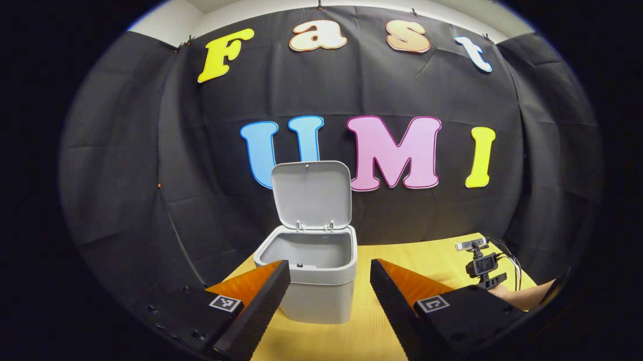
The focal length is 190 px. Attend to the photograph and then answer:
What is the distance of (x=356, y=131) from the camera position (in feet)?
2.04

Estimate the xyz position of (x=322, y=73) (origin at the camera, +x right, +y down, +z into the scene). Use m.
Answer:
(-0.004, -0.452, 0.574)

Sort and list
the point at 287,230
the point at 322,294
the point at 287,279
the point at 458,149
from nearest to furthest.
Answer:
1. the point at 287,279
2. the point at 322,294
3. the point at 287,230
4. the point at 458,149

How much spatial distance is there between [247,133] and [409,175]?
66.3 cm

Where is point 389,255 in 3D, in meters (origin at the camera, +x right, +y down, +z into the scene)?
(0.291, 0.372, 0.694)

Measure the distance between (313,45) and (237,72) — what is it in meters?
0.34

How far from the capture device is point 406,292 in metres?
0.08

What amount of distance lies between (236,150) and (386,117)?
2.004 feet

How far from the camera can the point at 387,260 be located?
663 mm

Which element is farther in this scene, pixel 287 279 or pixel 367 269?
pixel 367 269

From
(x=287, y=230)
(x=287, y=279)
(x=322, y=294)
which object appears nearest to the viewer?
(x=287, y=279)

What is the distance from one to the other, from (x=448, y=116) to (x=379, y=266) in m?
0.70

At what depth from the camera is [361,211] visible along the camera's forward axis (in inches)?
28.86

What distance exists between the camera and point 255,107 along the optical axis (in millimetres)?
640

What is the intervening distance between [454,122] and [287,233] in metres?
0.74

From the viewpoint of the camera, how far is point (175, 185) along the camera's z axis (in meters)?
0.64

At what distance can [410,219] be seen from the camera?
27.86 inches

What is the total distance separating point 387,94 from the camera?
563mm

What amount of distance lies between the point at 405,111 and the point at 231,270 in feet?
4.16

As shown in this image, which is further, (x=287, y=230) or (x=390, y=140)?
(x=390, y=140)

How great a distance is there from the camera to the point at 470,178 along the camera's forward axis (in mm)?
599

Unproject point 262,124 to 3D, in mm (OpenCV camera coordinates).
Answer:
(-230, -244, 652)

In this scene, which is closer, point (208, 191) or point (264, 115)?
point (264, 115)
